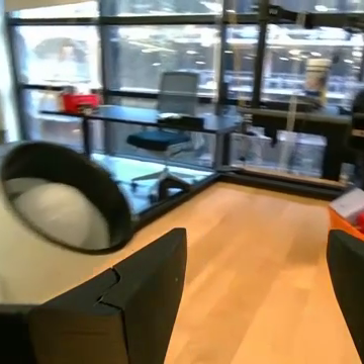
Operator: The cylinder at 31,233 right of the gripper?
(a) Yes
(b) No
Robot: b
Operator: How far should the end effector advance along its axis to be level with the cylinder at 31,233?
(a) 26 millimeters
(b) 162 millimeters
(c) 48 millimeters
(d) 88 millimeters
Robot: d
